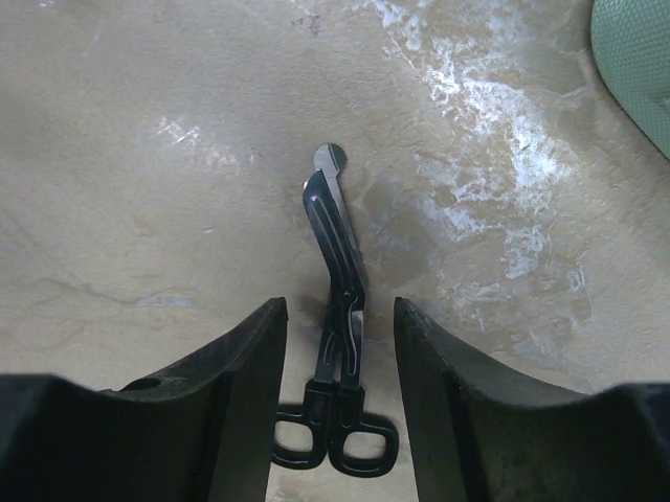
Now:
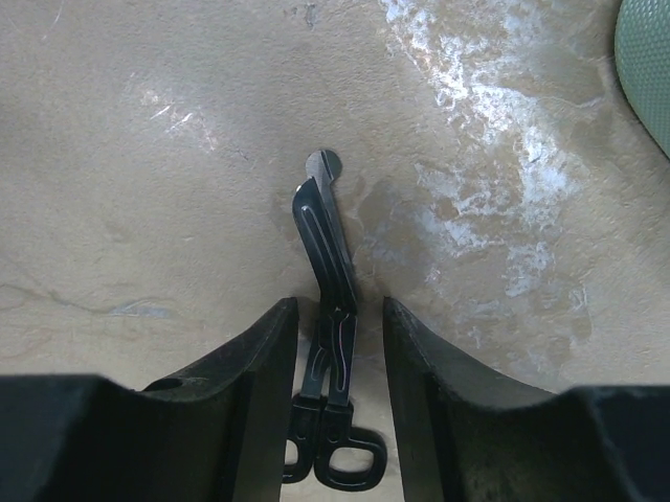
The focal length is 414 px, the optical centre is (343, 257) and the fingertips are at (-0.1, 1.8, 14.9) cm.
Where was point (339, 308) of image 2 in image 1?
[348, 292]
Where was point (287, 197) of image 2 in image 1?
[297, 189]
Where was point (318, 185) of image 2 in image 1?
[326, 177]
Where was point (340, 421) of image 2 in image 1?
[352, 406]
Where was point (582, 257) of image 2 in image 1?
[577, 239]
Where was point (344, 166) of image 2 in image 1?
[349, 159]
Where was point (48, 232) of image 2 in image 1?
[84, 229]
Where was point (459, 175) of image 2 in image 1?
[455, 163]
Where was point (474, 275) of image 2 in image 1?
[475, 259]
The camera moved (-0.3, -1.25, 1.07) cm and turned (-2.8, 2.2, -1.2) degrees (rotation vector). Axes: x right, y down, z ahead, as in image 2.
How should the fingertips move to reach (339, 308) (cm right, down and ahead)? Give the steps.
Same point in image 1: (348, 292)
Lens distortion: small
Without the rotation = (348, 292) rotated by (2.8, -2.2, 1.2) degrees = (332, 272)
Disparity in y = 272 - 308 = -36 px
Pixels from centre = 272 - 257 = 15 px
Depth = (focal length * move down - pixels from centre * move ahead) / disparity = (414 * (-1.25) - 15 * 1.07) / (-36) = (-517.5 - 16.05) / (-36) = -533.55 / (-36) = 14.8 cm
Right of the camera = (x - centre x) * depth / focal length = (339 - 343) * 14.8 / 414 = -0.1 cm
Down from the camera = (y - centre y) * depth / focal length = (308 - 257) * 14.8 / 414 = 1.8 cm
From the fingertips = (right, down, depth) - fingertips = (-0.1, 1.8, 14.8) - (-0.1, 1.8, 14.9) = (0.0, 0.0, -0.1) cm
If I closed now, would that point be between the fingertips? yes
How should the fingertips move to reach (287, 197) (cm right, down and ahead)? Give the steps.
Same point in image 1: (297, 189)
Lens distortion: small
Without the rotation = (297, 189) rotated by (2.8, -2.2, 1.2) degrees = (282, 167)
Disparity in y = 167 - 197 = -30 px
Pixels from centre = 167 - 257 = -90 px
Depth = (focal length * move down - pixels from centre * move ahead) / disparity = (414 * (-1.25) - (-90) * 1.07) / (-30) = (-517.5 - (-96.3)) / (-30) = -421.2 / (-30) = 14.0 cm
Right of the camera = (x - centre x) * depth / focal length = (287 - 343) * 14.0 / 414 = -1.9 cm
Down from the camera = (y - centre y) * depth / focal length = (197 - 257) * 14.0 / 414 = -2.0 cm
From the fingertips = (right, down, depth) - fingertips = (-1.9, -2.0, 14.0) - (-0.1, 1.8, 14.9) = (-1.8, -3.8, -0.9) cm
If I closed now, would that point be between the fingertips? no
